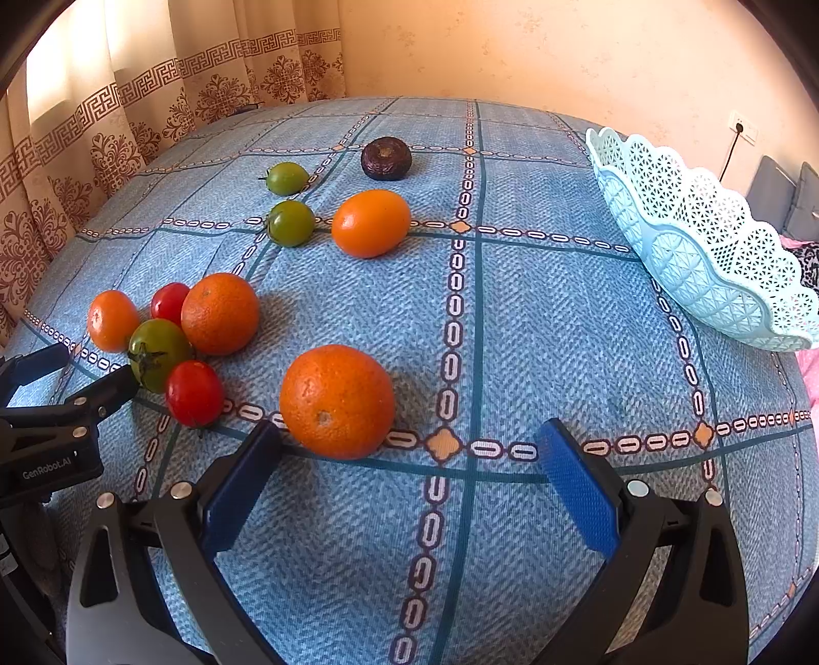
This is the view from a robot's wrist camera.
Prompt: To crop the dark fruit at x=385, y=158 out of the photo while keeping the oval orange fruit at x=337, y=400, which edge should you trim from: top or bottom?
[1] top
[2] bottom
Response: 1

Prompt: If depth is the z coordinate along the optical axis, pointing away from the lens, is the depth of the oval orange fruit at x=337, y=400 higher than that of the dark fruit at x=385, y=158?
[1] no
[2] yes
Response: 1

